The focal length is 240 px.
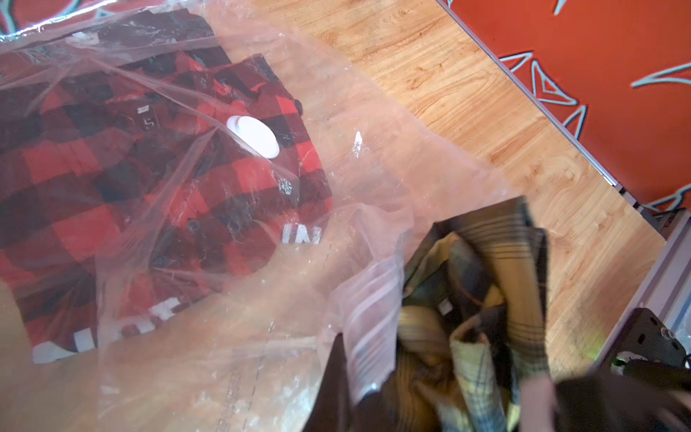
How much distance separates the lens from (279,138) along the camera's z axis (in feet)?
0.91

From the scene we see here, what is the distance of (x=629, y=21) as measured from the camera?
35.0 centimetres

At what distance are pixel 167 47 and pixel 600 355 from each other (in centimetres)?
64.4

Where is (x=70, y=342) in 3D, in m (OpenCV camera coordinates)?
(-0.238, 0.106, 0.206)

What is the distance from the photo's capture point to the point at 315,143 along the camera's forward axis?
313mm

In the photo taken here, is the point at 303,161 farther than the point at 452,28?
No

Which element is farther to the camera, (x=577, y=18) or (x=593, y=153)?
(x=593, y=153)

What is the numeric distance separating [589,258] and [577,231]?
37 millimetres

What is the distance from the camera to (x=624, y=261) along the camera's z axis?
353 millimetres

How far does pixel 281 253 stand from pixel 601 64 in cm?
57.2

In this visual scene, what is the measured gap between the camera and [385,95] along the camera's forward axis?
37.5cm

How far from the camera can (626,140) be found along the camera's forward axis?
0.42 metres

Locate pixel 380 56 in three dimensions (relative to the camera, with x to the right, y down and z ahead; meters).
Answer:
(0.051, -0.236, 0.398)

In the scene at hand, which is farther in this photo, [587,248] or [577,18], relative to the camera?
[577,18]

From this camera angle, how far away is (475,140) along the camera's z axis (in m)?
0.38

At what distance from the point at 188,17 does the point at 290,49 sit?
136 mm

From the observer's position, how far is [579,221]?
1.193 feet

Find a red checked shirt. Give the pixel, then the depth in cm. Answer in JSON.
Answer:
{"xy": [131, 179], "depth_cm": 22.6}
